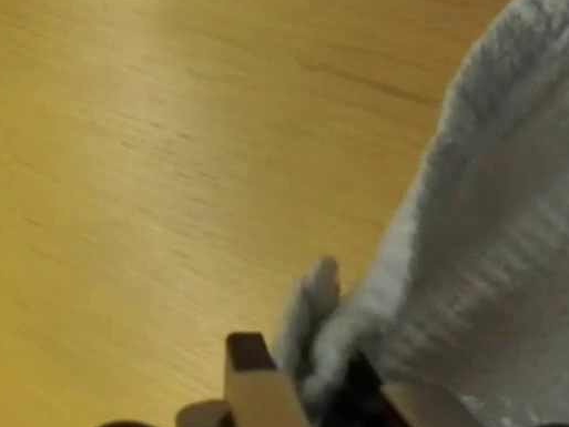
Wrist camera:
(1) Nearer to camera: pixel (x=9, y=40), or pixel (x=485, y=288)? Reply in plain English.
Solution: Comparing pixel (x=9, y=40) and pixel (x=485, y=288), the smaller distance from the camera belongs to pixel (x=485, y=288).
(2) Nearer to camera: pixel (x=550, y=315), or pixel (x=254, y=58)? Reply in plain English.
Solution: Comparing pixel (x=550, y=315) and pixel (x=254, y=58), the smaller distance from the camera belongs to pixel (x=550, y=315).
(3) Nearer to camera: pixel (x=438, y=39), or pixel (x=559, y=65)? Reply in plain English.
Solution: Comparing pixel (x=438, y=39) and pixel (x=559, y=65), the smaller distance from the camera belongs to pixel (x=559, y=65).
